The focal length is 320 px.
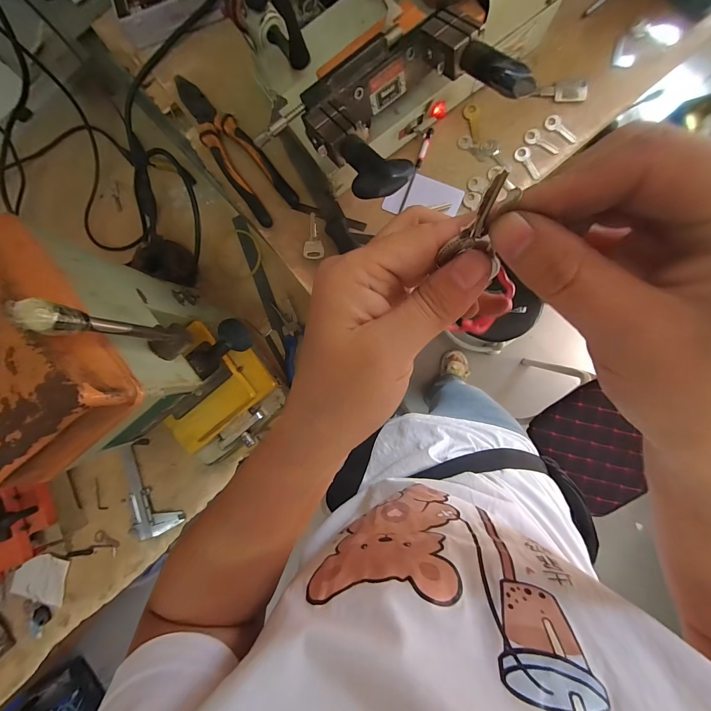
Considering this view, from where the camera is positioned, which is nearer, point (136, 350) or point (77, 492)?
point (136, 350)

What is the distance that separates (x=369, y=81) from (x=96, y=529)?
744mm

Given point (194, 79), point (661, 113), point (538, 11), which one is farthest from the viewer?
point (661, 113)

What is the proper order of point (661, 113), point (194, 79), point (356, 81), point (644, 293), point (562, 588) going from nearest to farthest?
1. point (644, 293)
2. point (562, 588)
3. point (356, 81)
4. point (194, 79)
5. point (661, 113)

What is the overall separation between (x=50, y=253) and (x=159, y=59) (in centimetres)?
31.7

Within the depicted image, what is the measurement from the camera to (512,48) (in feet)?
1.127

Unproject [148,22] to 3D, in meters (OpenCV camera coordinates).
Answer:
(-0.253, -0.407, 0.390)

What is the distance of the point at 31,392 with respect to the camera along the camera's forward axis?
0.216 m

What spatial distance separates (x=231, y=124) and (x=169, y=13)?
0.161 m

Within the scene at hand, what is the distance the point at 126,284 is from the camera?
1.171 feet

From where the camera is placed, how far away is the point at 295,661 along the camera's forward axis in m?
0.139

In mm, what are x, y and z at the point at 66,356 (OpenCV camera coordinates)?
(-201, 1, 222)

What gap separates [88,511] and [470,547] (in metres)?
0.647

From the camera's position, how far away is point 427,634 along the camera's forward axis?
0.476 feet

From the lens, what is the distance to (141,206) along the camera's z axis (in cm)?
50.5

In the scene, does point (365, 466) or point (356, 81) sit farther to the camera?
point (365, 466)

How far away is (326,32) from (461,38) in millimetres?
179

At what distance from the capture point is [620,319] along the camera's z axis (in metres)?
0.092

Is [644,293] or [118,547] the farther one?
[118,547]

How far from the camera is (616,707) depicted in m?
0.128

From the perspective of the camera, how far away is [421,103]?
33.6cm

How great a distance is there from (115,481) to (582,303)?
27.07 inches

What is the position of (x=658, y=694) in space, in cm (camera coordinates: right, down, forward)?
(12.5, 14.0, 13.2)
